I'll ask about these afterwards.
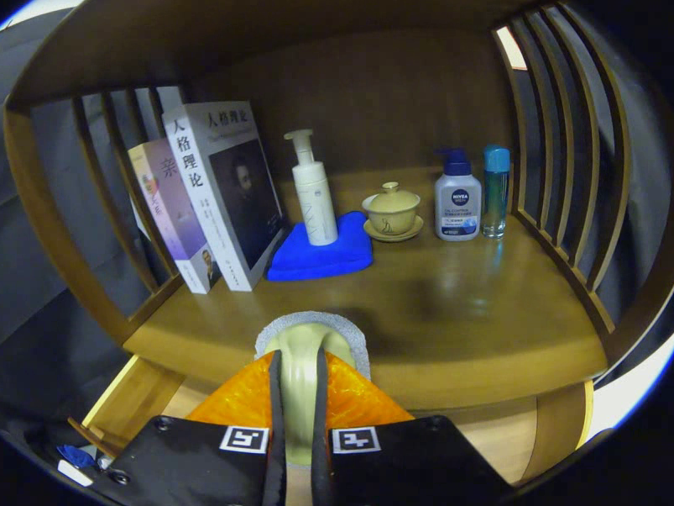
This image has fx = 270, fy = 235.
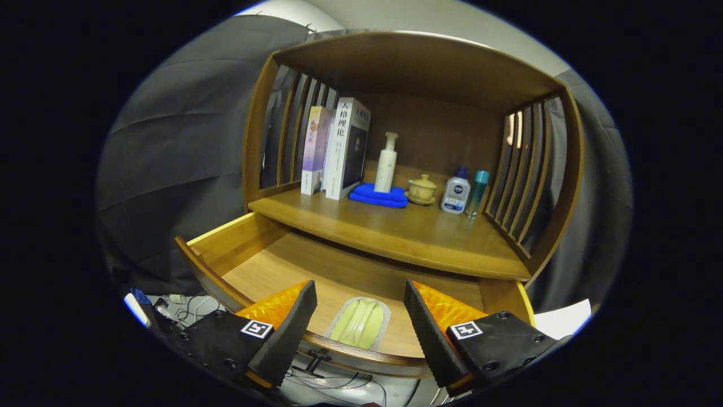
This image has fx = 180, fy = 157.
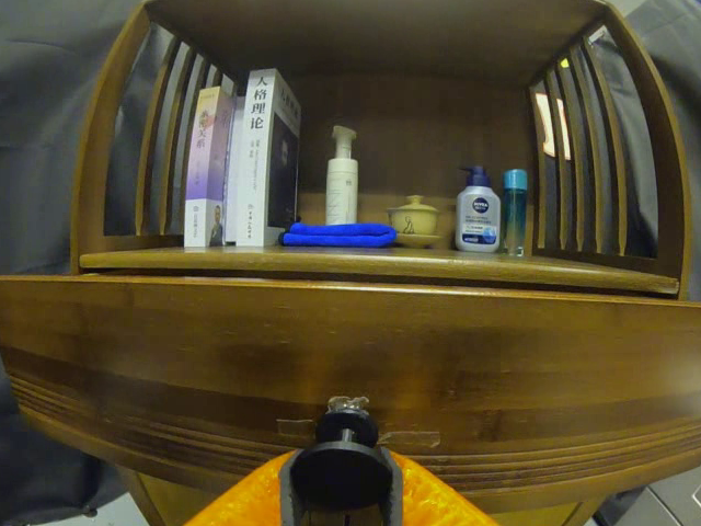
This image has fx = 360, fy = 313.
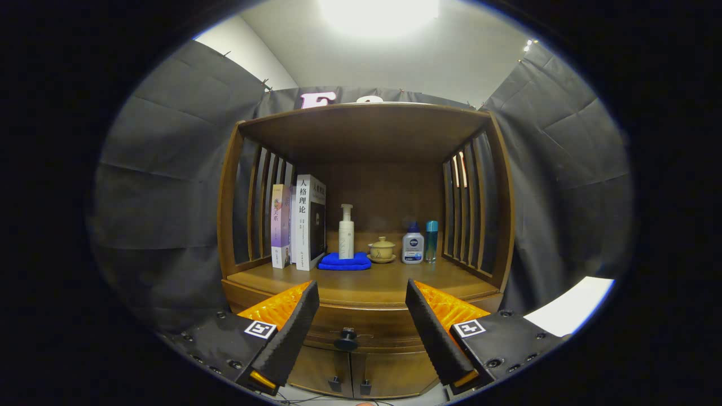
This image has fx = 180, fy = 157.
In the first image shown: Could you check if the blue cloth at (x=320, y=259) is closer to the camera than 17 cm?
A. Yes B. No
B
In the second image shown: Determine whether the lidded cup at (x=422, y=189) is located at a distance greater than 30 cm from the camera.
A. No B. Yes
B
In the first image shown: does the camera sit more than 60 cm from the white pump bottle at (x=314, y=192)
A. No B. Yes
A
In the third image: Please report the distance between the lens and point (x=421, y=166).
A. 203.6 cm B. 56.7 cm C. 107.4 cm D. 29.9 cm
B
